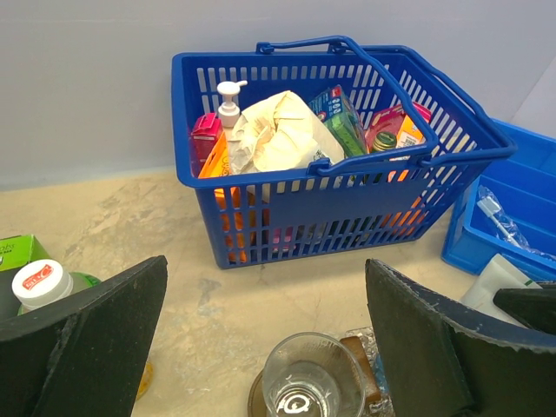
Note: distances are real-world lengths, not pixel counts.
1. How far is the spot at pixel <116, 314> located from the spot at pixel <271, 148>?
~10.6 in
2. Tell me: the spot at pixel <262, 123> or the spot at pixel <224, 70>, which is nearer the camera?
the spot at pixel <262, 123>
3. What distance is there between the spot at pixel <262, 123> and the spot at pixel <347, 239>?
~8.7 in
4. Is the distance from the camera to the spot at pixel <457, 403> smaller than the distance from the camera to the spot at pixel <116, 289>? Yes or no?
yes
5. What is the depth value of the spot at pixel <347, 239>?
~19.6 in
6. Between the spot at pixel <271, 148> and the spot at pixel <116, 314>, which is at greater depth?
the spot at pixel <271, 148>
7. Say how far the spot at pixel <116, 289> is from the spot at pixel <457, 403>.
~3.8 in
